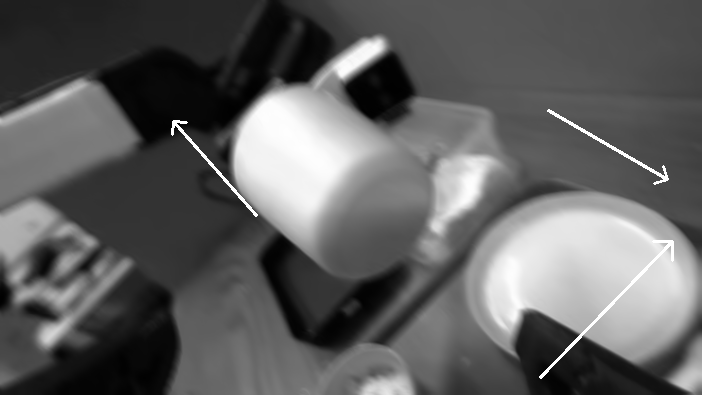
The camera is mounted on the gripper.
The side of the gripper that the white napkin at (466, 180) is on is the right.
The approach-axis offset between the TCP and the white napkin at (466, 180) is 14.2 inches.
